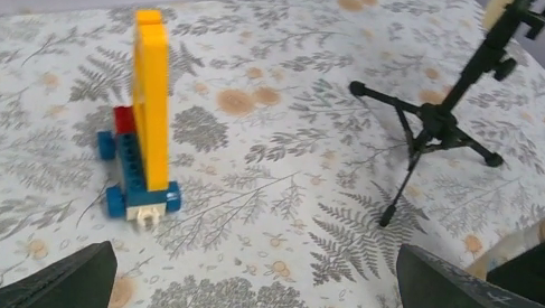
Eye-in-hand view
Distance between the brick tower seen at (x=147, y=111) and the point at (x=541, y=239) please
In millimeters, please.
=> 280
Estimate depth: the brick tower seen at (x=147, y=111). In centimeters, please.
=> 33.5
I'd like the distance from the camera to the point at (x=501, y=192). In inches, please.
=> 21.7
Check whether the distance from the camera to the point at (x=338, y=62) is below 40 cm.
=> No.
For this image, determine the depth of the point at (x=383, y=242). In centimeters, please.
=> 46.5
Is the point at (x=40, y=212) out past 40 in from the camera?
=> No.
